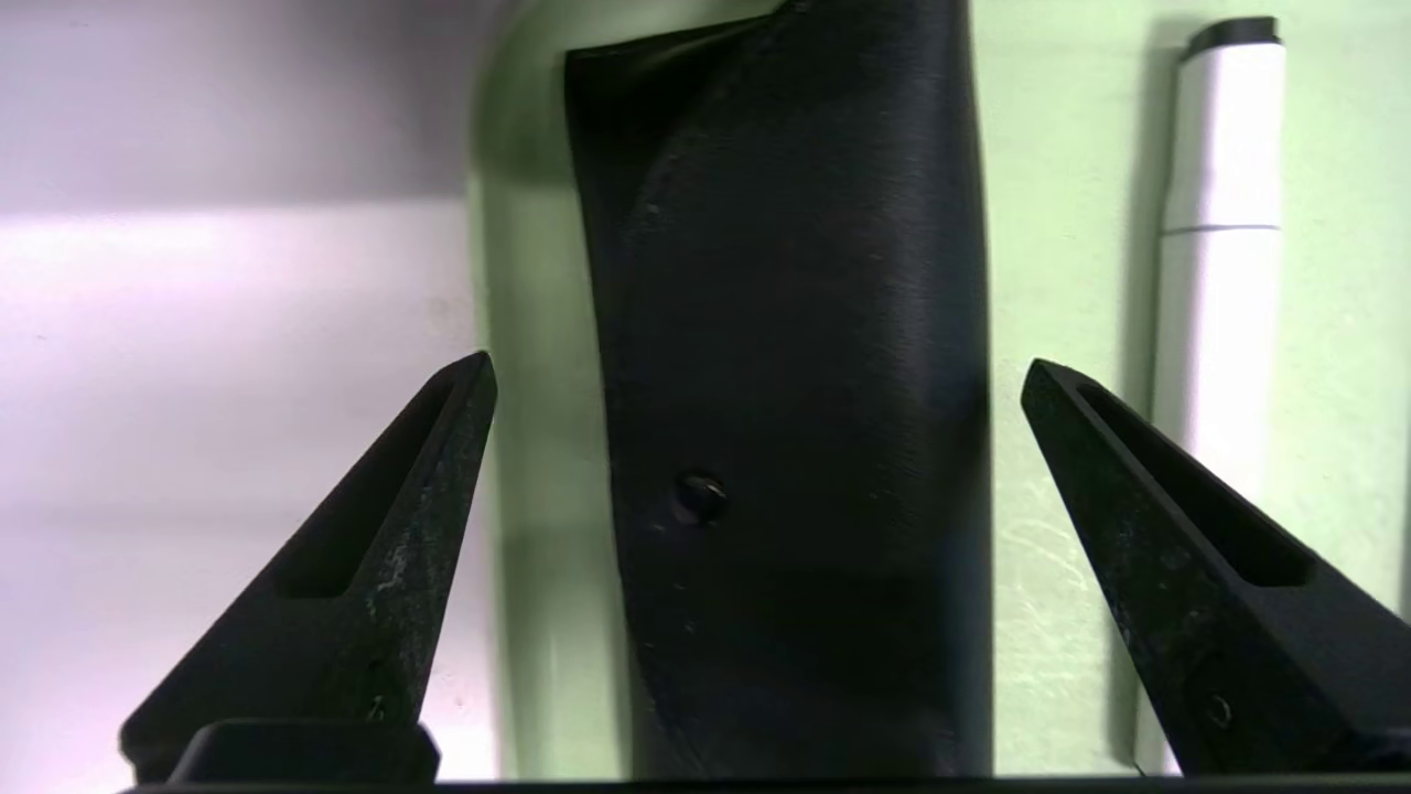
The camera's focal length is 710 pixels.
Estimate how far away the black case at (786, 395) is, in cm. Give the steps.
Physical size ≈ 6.3 cm
Edge pixels: (607, 410), (987, 379)
Size in the image = √((987 − 607)² + (410 − 379)²) = 381 px
Distance = focal length × physical size / size in the image = 710 × 6.3 / 381 = 11.7 cm
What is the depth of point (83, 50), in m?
0.151
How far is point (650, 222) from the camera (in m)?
0.118
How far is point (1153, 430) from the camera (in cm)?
9.6
